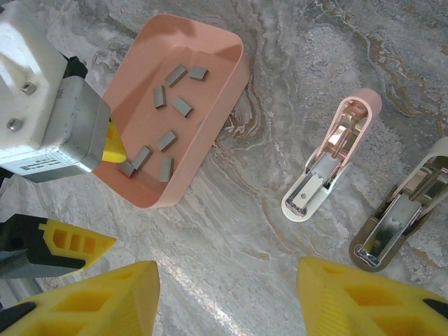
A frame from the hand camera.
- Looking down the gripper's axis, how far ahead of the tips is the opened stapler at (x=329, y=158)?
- 12.5 cm
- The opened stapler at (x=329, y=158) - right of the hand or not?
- Yep
